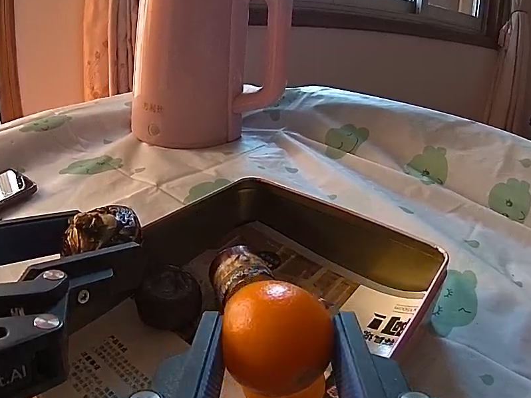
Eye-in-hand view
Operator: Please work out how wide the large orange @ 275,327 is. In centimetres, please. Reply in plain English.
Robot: Probably around 3.0 centimetres.
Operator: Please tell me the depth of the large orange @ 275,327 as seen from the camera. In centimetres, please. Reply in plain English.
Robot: Depth: 10.4 centimetres.
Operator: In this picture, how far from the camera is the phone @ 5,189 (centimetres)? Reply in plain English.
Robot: Its depth is about 32.5 centimetres.
